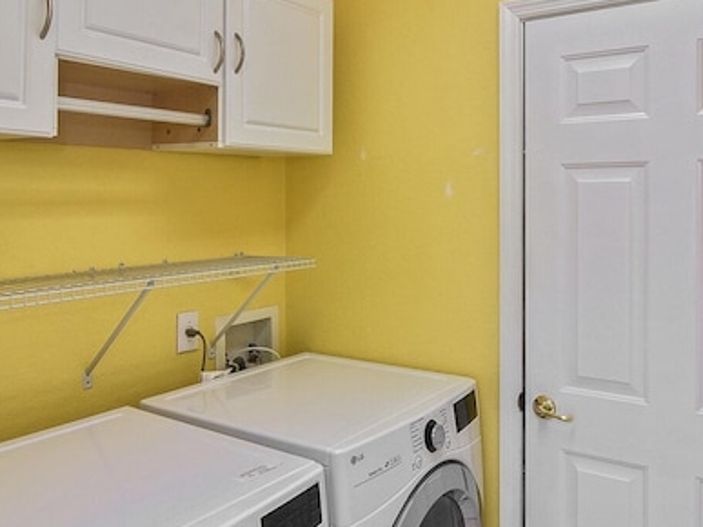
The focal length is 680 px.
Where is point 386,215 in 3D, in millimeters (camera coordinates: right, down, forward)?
(118, -160, 2255)

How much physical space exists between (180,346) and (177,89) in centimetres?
78

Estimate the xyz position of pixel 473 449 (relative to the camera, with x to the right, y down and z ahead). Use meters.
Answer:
(0.36, 0.54, 1.96)

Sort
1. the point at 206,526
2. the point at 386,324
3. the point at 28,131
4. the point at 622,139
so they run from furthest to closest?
the point at 386,324 > the point at 622,139 > the point at 28,131 > the point at 206,526

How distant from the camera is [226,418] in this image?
1.72 metres

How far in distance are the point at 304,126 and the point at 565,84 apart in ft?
2.56

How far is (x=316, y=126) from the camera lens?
214 centimetres

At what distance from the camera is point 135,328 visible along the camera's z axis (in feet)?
6.63

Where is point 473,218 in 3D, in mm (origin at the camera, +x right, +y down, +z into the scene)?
(376, -137, 2066)

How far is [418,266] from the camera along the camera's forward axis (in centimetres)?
219

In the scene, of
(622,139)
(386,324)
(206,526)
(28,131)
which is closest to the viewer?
(206,526)

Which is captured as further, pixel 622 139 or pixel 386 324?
pixel 386 324

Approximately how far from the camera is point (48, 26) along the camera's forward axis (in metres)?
1.44

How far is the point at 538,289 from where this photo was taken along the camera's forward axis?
1943 millimetres

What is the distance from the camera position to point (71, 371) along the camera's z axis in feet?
6.09

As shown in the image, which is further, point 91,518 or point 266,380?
point 266,380

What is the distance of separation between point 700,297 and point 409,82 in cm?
109

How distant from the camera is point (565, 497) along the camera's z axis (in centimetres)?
193

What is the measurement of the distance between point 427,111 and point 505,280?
1.96 feet

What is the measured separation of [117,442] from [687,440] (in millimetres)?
1426

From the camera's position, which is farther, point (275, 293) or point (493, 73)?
point (275, 293)

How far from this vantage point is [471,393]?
6.53ft

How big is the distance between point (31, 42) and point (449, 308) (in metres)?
1.33
